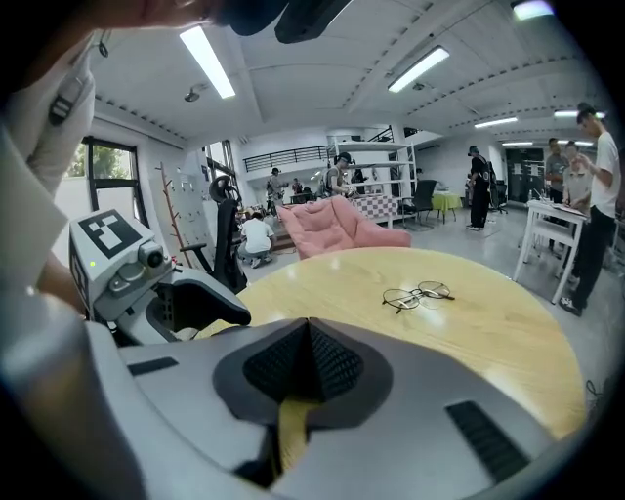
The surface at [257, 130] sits 115.4 in from the camera.
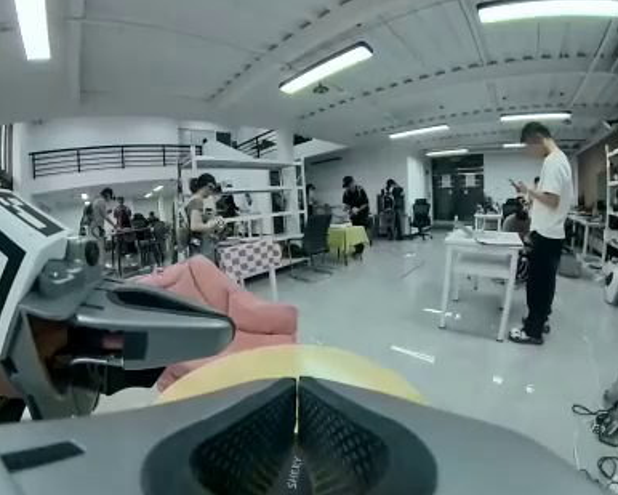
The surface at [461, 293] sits 104.0 in from the camera.
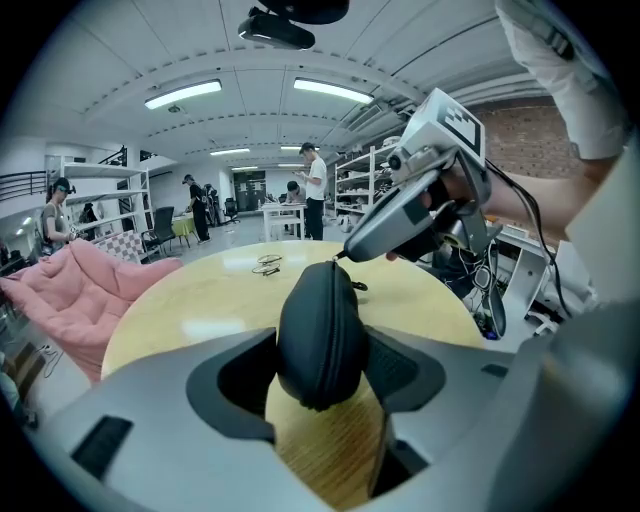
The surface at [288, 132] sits 144.9 in from the camera.
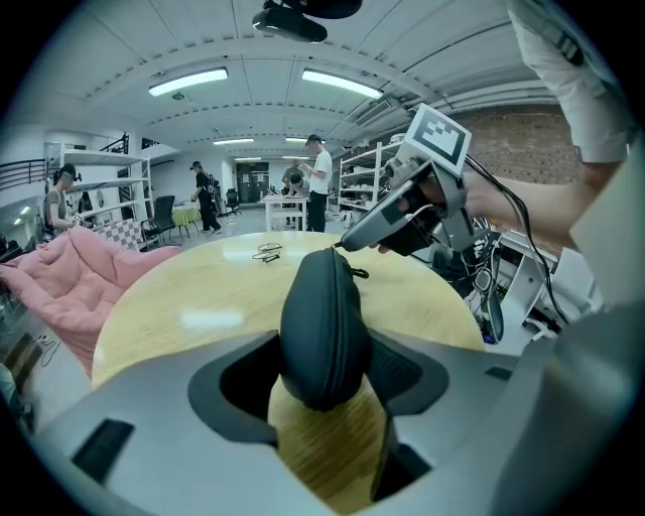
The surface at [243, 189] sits 218.3 in from the camera.
